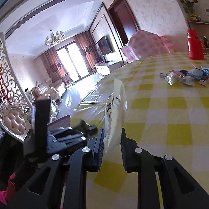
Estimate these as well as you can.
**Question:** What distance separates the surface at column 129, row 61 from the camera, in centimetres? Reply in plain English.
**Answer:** The camera depth at the surface at column 129, row 61 is 128 centimeters.

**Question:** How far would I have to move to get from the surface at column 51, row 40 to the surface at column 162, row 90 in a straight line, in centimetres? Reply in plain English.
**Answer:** The straight-line distance between the surface at column 51, row 40 and the surface at column 162, row 90 is 418 centimeters.

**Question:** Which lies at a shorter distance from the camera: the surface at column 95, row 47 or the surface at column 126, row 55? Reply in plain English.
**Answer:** Of the surface at column 95, row 47 and the surface at column 126, row 55, the lower depth value goes to the surface at column 126, row 55.

